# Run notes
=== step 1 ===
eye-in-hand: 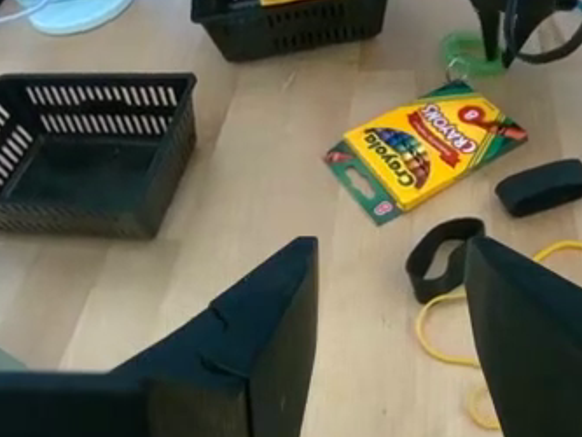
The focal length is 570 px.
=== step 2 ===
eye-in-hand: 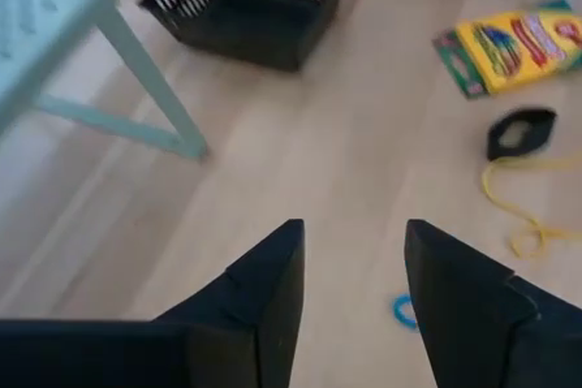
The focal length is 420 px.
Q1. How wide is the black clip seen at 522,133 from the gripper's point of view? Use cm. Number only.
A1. 4.5

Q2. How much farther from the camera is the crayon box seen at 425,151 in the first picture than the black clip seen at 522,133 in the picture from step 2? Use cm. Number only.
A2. 7.1

